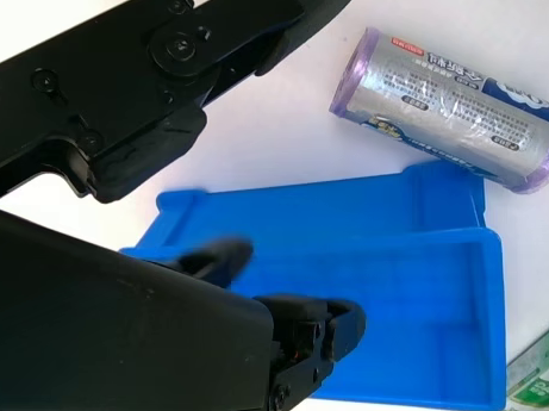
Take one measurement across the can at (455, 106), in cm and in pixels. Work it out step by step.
Physical span ≈ 4.7 cm
Edge pixels: (435, 155), (471, 71)
Span in the image = sqrt((471 - 435)^2 + (155 - 71)^2) = 91 px
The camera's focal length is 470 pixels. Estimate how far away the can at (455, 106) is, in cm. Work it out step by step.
Depth = focal length * physical span / span in the image = 470 * 4.7 / 91 = 24.3 cm
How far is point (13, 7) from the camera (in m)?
0.314
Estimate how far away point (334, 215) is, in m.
0.299
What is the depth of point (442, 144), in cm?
24.9
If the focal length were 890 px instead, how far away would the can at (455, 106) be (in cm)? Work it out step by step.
Depth = focal length * physical span / span in the image = 890 * 4.7 / 91 = 46.0 cm
